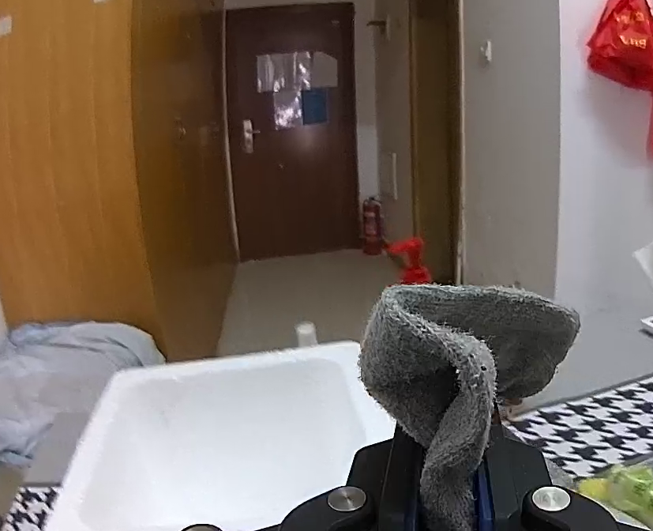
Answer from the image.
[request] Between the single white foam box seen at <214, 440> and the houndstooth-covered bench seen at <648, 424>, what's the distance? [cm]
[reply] About 42.4 centimeters apart.
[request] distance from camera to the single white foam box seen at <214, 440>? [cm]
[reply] I'd say 32.8 centimeters.
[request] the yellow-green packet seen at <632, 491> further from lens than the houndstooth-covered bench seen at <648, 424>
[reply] no
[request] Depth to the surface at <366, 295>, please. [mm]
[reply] Estimated at 3059 millimeters.
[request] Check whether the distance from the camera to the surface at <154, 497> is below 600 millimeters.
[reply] yes
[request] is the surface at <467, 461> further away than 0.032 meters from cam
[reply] yes
